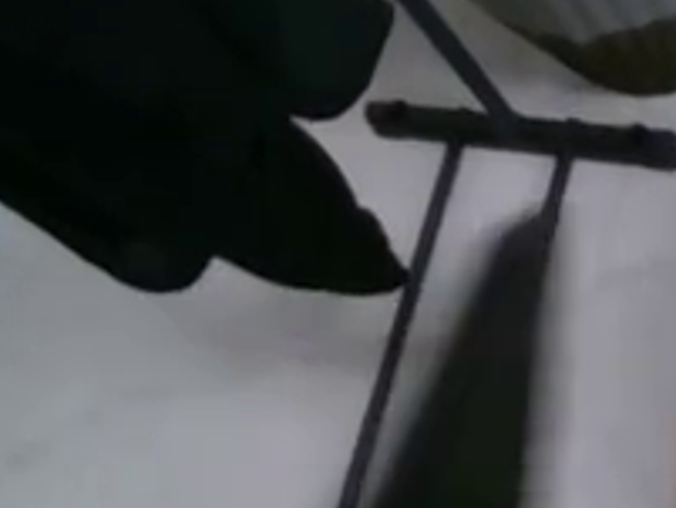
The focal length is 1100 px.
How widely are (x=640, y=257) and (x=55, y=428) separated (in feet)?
2.522

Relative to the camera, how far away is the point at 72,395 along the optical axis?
58.17 inches

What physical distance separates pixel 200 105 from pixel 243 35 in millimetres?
58

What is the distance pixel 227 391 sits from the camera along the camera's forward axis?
136.8 centimetres

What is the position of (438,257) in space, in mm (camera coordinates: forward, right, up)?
(1293, 125, -4)

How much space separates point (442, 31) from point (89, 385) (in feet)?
2.229

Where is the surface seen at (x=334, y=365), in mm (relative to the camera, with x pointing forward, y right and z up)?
(1310, 5, -130)

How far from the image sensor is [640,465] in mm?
1073

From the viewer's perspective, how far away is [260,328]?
1.380 metres

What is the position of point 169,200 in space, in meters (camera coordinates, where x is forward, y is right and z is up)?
(0.780, -0.105, 0.036)

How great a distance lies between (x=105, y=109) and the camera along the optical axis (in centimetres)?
70.5

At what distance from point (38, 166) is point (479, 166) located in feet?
2.200

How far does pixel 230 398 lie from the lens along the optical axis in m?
1.363

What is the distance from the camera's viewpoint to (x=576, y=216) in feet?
3.960

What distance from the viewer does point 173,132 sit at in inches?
28.81

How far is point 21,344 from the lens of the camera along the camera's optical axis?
154.6 centimetres
